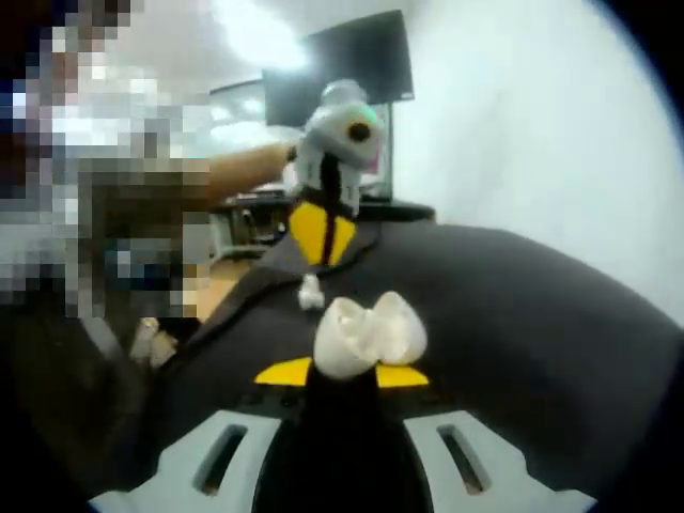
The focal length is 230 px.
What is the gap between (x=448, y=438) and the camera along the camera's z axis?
0.155 feet

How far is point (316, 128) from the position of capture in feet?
0.63

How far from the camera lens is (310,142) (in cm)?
20.7

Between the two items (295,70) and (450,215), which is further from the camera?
(450,215)

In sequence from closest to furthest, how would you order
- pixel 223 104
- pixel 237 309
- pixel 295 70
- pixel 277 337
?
pixel 277 337, pixel 237 309, pixel 295 70, pixel 223 104

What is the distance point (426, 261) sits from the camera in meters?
0.32

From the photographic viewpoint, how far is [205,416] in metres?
0.08

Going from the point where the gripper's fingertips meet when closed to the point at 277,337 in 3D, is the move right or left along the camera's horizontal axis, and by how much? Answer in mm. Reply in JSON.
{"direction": "left", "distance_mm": 58}

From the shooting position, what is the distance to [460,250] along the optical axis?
0.38 metres

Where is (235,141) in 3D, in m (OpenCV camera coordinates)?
(-1.306, -1.425, 2.285)

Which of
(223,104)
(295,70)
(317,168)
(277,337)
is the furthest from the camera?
(223,104)

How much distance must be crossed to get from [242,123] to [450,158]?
246.6 centimetres

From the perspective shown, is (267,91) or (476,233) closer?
(476,233)

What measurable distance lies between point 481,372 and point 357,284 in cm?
15.6

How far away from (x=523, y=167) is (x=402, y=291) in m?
0.68

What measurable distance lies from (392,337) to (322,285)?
14.8 cm

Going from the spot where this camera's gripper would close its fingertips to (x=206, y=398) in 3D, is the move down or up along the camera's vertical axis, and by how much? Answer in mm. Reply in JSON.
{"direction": "down", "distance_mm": 22}

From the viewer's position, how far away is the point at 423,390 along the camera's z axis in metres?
0.07

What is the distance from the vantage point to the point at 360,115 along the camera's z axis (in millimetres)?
183

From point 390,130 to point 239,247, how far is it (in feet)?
6.49

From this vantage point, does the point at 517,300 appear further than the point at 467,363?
Yes

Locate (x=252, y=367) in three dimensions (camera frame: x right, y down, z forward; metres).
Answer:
(-0.055, 0.068, 0.121)

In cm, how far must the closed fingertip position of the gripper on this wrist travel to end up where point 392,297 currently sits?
3.8

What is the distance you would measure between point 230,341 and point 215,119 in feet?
10.30

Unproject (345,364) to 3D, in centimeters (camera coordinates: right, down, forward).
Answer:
(0.1, 4.7, 9.2)

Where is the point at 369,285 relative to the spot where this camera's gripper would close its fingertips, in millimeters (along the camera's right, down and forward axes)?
(17, -26, 111)

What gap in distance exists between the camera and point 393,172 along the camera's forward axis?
2.07 metres
